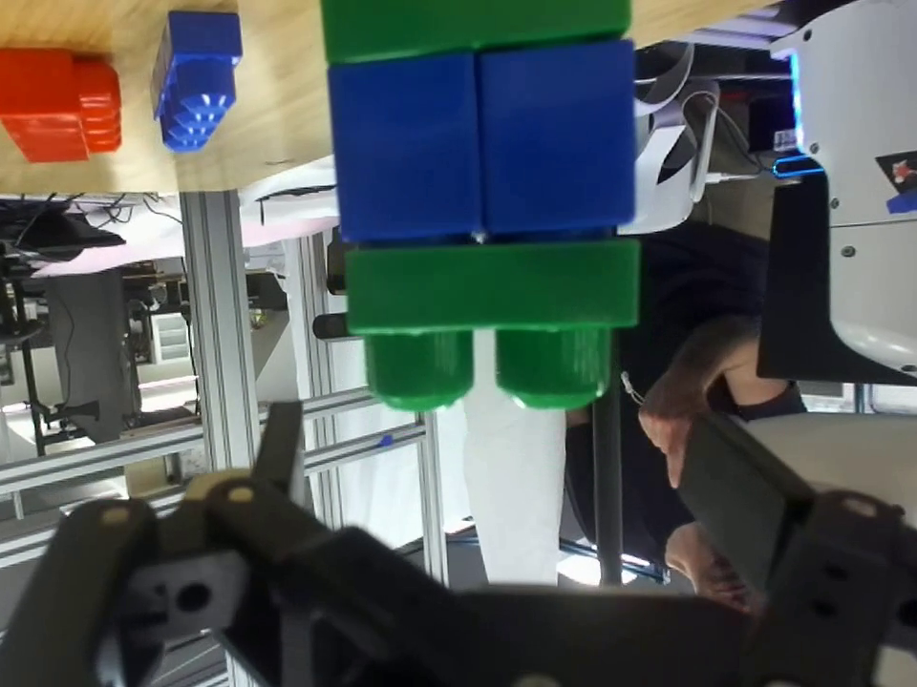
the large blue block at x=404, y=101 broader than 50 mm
No
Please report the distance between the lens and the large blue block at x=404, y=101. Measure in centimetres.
15.2 cm
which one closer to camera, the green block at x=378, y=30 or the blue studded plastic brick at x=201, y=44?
The green block
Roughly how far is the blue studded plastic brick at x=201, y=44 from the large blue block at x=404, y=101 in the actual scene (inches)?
7.6 in
